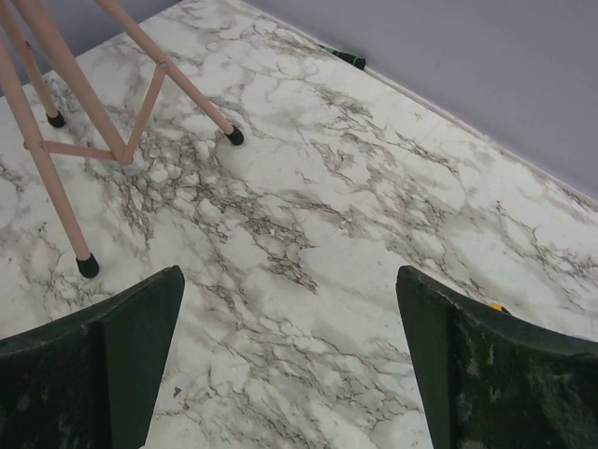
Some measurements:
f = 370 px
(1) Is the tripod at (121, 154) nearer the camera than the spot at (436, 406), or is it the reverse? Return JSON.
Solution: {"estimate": "spot at (436, 406)"}
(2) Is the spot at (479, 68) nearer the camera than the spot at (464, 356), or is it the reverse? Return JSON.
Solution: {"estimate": "spot at (464, 356)"}
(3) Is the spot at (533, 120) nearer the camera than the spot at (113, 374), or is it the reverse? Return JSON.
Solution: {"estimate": "spot at (113, 374)"}
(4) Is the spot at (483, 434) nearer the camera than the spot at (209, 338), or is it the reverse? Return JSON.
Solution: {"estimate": "spot at (483, 434)"}
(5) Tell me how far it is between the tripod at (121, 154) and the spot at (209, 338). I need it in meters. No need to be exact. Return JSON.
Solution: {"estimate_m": 0.25}
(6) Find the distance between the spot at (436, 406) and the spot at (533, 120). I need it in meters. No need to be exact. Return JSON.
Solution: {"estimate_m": 0.49}
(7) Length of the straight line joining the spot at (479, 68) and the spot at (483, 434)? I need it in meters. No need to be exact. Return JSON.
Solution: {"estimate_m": 0.51}
